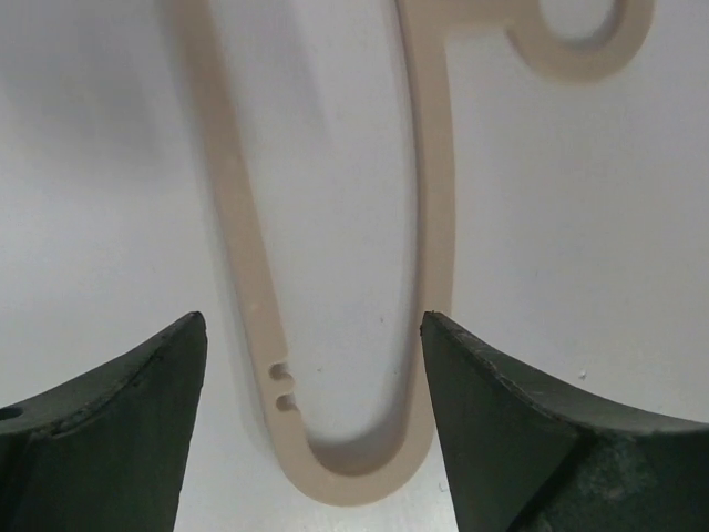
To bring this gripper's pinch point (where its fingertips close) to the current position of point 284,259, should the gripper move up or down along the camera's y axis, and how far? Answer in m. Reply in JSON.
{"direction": "up", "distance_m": 0.021}

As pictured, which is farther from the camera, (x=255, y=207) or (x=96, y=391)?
(x=255, y=207)

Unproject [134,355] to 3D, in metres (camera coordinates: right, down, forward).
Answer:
(-0.050, 0.020, 0.103)

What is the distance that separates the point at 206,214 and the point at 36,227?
70 mm

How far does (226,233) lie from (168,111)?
5.8 cm

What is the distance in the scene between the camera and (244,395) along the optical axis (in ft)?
0.71

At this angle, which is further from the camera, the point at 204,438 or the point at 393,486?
the point at 393,486

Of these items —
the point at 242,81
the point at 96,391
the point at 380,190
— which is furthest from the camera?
the point at 380,190

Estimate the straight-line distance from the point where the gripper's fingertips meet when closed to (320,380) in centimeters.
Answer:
8.6

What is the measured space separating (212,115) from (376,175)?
7.9 centimetres

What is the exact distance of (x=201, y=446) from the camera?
214 millimetres

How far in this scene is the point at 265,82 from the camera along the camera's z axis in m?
0.21

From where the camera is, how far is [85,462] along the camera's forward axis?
0.07m

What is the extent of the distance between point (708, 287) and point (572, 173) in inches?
4.40

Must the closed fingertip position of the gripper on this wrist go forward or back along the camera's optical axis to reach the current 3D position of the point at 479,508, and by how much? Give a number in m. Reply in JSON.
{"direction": "back", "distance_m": 0.049}

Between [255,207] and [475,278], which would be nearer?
[255,207]

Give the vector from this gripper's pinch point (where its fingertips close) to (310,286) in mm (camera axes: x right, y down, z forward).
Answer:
(-8, -9, 73)

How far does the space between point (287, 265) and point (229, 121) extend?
0.226ft

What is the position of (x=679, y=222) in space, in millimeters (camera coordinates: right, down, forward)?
(179, -24, 276)

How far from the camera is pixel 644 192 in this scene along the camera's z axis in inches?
10.54

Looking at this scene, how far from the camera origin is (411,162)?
230mm

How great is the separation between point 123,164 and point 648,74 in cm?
26.8

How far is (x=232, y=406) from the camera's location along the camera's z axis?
0.710 feet

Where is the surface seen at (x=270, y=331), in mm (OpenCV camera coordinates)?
(-39, 31, 218)

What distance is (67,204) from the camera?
0.626 feet

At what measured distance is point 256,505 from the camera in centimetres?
22.4

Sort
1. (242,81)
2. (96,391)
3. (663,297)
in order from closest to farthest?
1. (96,391)
2. (242,81)
3. (663,297)
